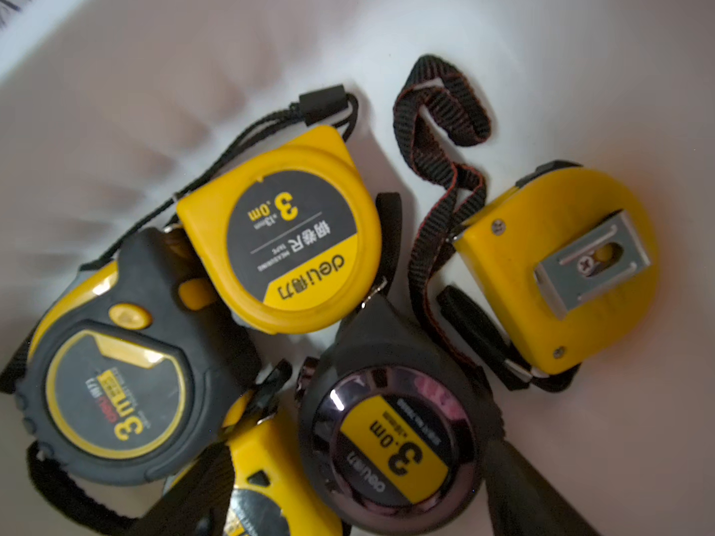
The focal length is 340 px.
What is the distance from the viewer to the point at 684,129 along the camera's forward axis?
13.1 centimetres

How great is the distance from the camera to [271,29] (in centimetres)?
12.2

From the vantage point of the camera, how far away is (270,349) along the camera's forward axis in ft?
0.437

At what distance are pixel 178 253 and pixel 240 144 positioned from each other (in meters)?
0.045

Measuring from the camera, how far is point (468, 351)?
0.444 ft

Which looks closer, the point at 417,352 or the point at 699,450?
the point at 417,352

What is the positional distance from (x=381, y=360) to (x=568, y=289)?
0.206 ft

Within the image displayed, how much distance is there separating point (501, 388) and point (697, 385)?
0.086m

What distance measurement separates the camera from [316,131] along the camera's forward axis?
0.109m

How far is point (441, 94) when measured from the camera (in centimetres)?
12.5

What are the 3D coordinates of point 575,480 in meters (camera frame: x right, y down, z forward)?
(0.095, 0.087, 0.145)

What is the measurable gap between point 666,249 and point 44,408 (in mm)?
228

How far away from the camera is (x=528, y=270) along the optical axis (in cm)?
11.1

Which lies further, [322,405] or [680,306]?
[680,306]

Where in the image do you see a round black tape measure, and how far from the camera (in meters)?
(394, 445), 0.102 meters

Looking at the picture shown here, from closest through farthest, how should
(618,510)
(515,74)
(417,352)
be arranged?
1. (417,352)
2. (515,74)
3. (618,510)

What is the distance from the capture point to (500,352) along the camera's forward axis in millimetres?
133

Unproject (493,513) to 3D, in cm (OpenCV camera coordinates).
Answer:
(3.9, 6.5, 9.5)
